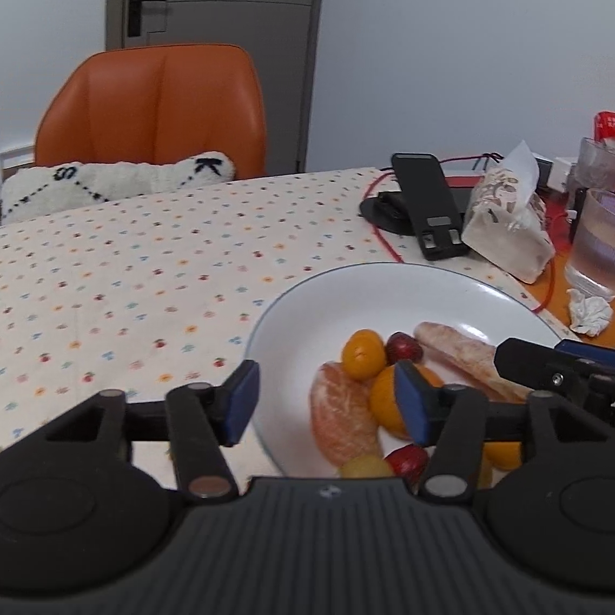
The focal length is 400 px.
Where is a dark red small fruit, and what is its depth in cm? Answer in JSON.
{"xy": [400, 347], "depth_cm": 23.9}
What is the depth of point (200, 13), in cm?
126.0
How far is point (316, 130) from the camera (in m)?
1.705
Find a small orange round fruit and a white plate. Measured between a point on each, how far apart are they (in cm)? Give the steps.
Small orange round fruit: at (364, 357), depth ≈ 21.5 cm
White plate: at (304, 330), depth ≈ 24.6 cm
Difference across the image ≈ 3.6 cm
Depth difference = 24.6 − 21.5 = 3.1 cm
Distance = √(difference across the image² + depth difference²) = √(3.6² + 3.1²) = 4.8 cm
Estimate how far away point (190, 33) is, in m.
1.291
